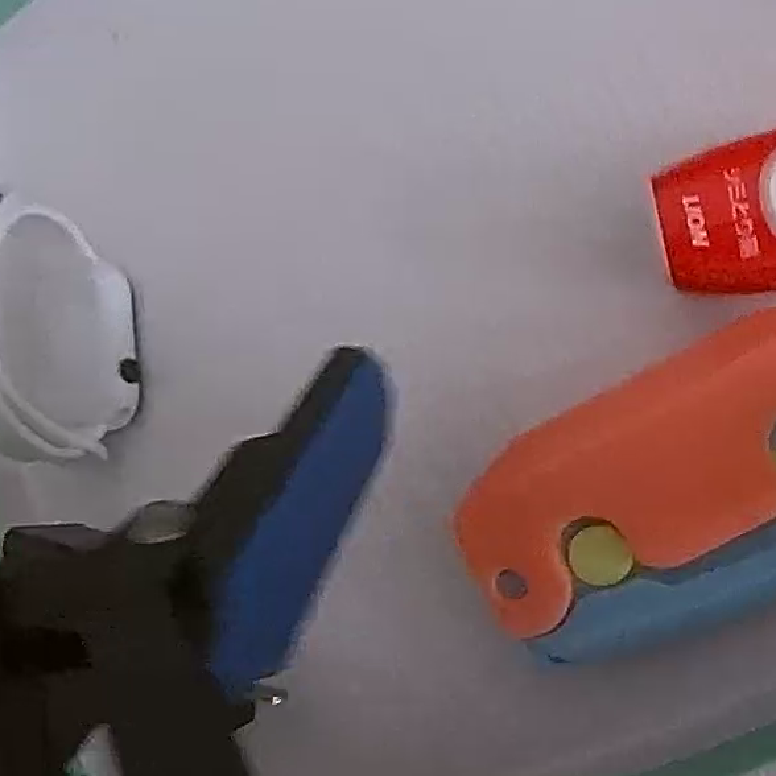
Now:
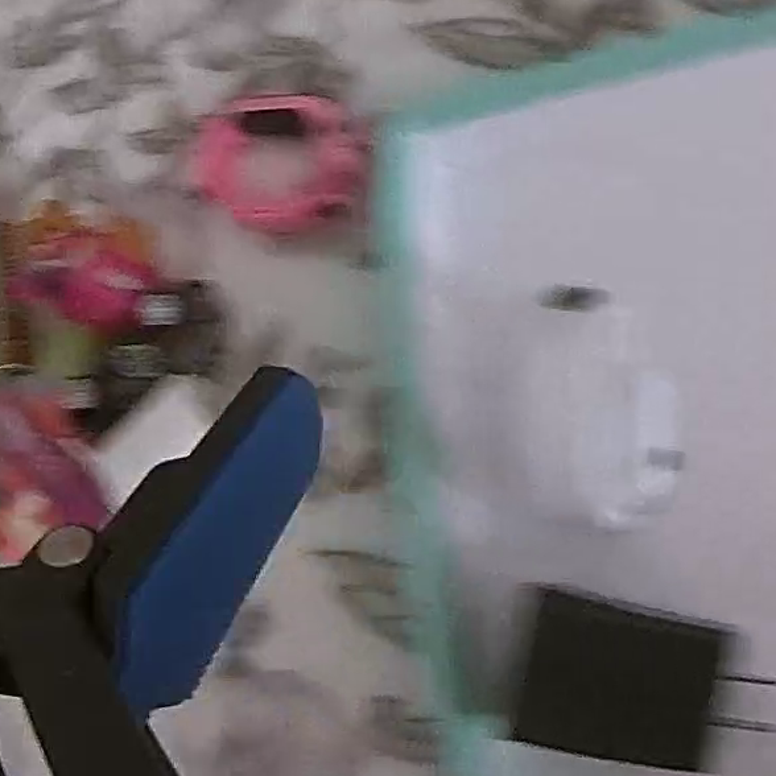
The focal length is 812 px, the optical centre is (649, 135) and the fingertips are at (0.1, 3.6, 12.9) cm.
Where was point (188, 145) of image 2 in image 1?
out of view
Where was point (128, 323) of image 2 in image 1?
out of view
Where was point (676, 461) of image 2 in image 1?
[134, 370]
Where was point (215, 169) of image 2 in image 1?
out of view
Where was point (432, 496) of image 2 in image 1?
out of view
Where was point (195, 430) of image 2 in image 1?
out of view
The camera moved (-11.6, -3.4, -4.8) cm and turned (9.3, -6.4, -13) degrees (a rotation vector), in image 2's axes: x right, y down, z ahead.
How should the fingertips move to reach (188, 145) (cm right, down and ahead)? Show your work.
In image 1: out of view, so can't triangulate
Estimated depth: about 29.3 cm
Right of the camera: about -18.8 cm
Down from the camera: about 0.4 cm
Offset = (right, down, depth) - fingertips = (-18.8, 0.4, 29.3) - (0.1, 3.6, 12.9) = (-18.9, -3.2, 16.4) cm
Would the fingertips close on that exact spot? no
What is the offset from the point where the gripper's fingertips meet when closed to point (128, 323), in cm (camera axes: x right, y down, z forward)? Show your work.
In image 1: out of view, so can't triangulate
Estimated depth: about 23.0 cm
Right of the camera: about -17.8 cm
Down from the camera: about 6.4 cm
Offset = (right, down, depth) - fingertips = (-17.8, 6.4, 23.0) - (0.1, 3.6, 12.9) = (-17.9, 2.8, 10.1) cm
Would the fingertips close on that exact spot? no
